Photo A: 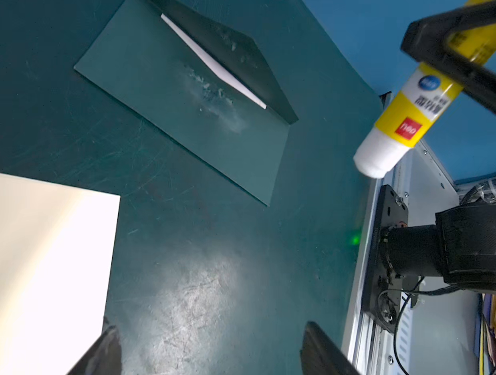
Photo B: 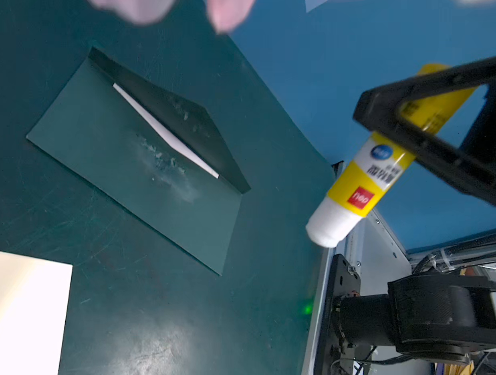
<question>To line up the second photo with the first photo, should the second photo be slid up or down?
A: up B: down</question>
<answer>A: up</answer>
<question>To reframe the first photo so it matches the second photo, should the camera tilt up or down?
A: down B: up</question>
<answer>B: up</answer>
